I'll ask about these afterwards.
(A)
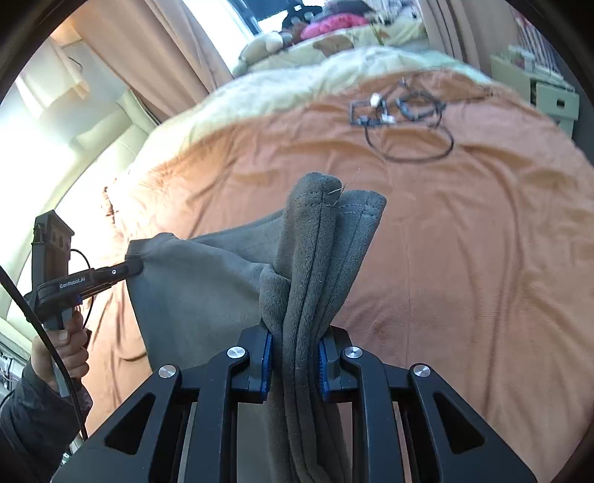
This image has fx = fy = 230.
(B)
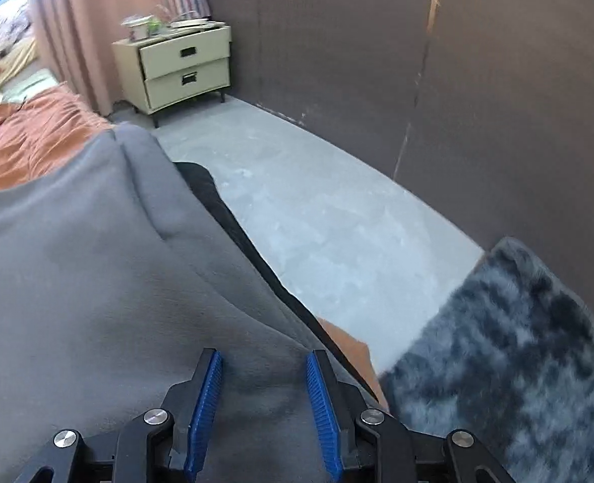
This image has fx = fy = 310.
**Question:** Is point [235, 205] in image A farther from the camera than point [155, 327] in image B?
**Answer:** yes

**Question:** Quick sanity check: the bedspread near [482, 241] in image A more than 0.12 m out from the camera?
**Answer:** yes

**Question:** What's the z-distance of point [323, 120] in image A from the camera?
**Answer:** 0.518 m

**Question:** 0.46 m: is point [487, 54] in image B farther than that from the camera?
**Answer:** yes

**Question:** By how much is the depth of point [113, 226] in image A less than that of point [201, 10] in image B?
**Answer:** 0.490 m

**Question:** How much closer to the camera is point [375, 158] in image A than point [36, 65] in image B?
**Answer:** 0.667 m

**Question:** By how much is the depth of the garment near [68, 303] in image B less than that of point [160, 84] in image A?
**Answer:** 0.959 m

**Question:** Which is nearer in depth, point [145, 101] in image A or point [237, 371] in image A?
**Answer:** point [237, 371] in image A

